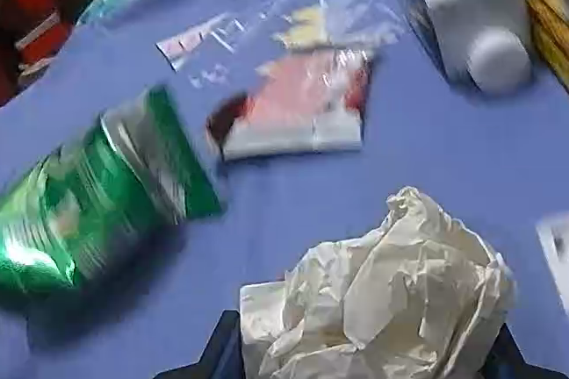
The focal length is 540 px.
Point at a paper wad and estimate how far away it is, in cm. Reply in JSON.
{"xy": [387, 303], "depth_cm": 9.2}
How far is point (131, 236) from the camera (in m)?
0.228
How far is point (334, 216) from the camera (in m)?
0.225
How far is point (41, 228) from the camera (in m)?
0.210
